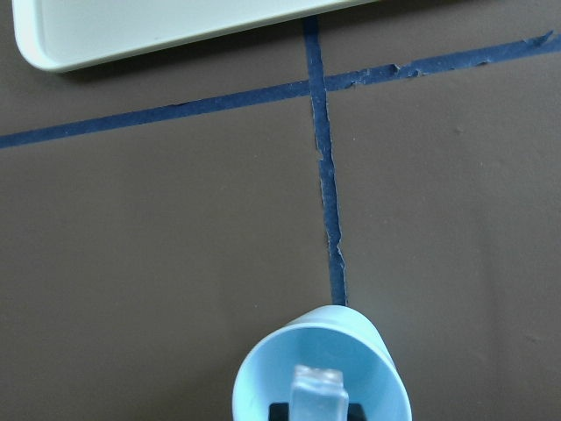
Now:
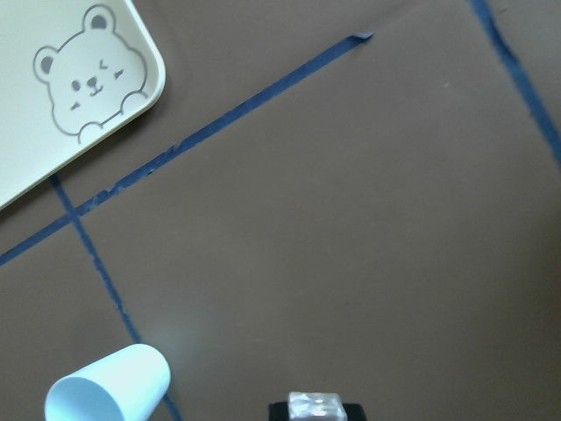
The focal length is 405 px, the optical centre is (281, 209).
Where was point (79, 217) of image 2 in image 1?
[326, 92]
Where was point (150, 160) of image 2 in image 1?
[491, 45]
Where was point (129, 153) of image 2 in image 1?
[458, 25]
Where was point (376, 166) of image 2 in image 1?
out of view
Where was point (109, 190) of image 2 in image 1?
[398, 68]
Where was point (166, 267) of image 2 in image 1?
[445, 211]
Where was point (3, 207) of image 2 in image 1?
[212, 35]
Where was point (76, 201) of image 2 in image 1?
[333, 67]
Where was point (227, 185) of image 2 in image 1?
out of view
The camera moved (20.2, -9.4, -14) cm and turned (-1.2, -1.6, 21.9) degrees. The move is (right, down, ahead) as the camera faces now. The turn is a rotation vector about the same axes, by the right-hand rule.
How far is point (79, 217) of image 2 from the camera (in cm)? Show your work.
In image 1: (326, 92)
Lens distortion: small
Without the rotation = (326, 92) rotated by (1.2, 1.6, -21.9) degrees = (289, 72)
Shift in x = 289 - 79 = 210 px
Pixels from centre = 289 - 281 = 8 px
Depth = (focal length * move right - pixels from centre * move ahead) / shift = (405 * 20.2 - 8 * (-14)) / 210 = (8181 - (-112)) / 210 = 8293 / 210 = 39.5 cm
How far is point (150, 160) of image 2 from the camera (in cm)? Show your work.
In image 1: (491, 45)
Lens distortion: small
Without the rotation = (491, 45) rotated by (1.2, 1.6, -21.9) degrees = (427, -37)
Shift in x = 427 - 150 = 277 px
Pixels from centre = 427 - 281 = 146 px
Depth = (focal length * move right - pixels from centre * move ahead) / shift = (405 * 20.2 - 146 * (-14)) / 277 = (8181 - (-2044)) / 277 = 10225 / 277 = 36.9 cm
